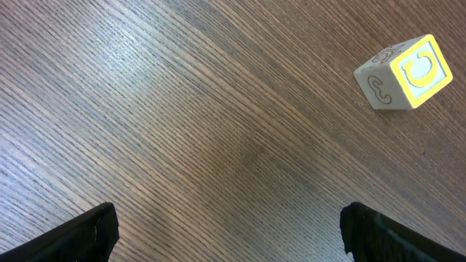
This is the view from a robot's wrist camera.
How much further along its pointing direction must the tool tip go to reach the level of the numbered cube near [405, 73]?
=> About 0.057 metres, forward only.
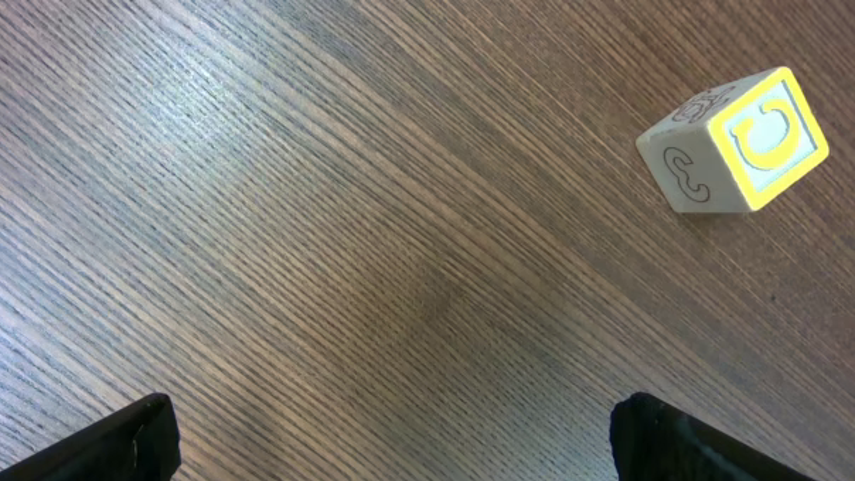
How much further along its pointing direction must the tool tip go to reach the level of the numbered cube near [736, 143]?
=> About 0.057 metres, forward only.
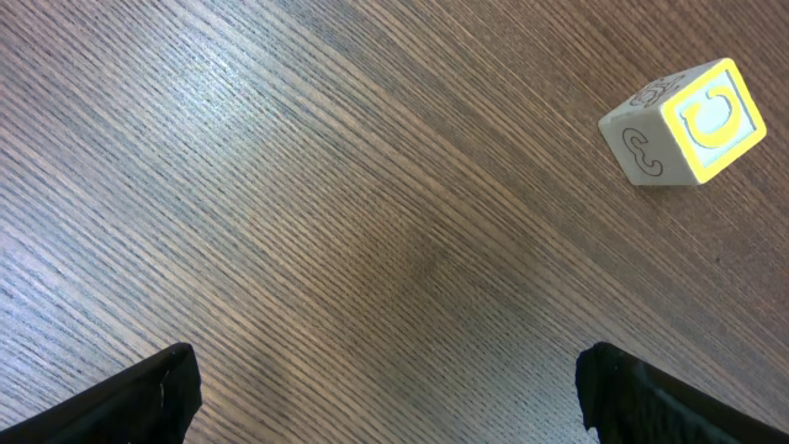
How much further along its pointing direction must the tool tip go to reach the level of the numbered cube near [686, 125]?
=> About 0.057 metres, forward only.
